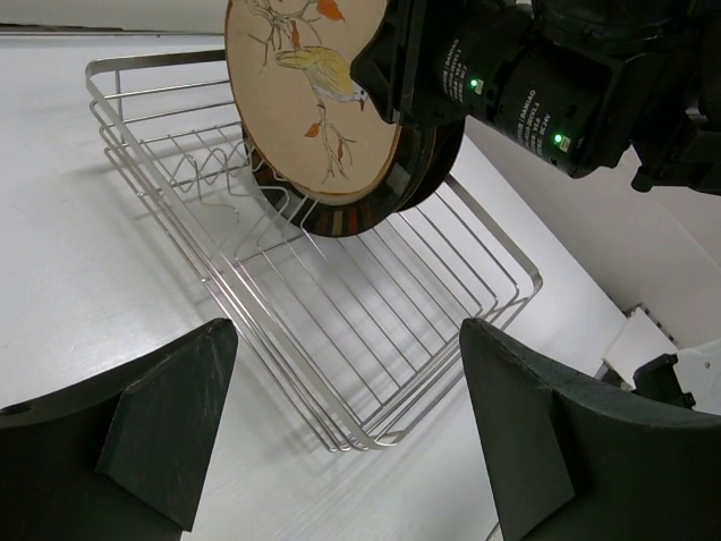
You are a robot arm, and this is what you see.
> Quick one: depth of the point at (565, 427)? (in mm) Digits only.
73
> Quick one: depth of the tan plate at (304, 101)? (in mm) Digits only.
384
> Quick one: depth of the point at (531, 179)? (in mm) Digits only.
838
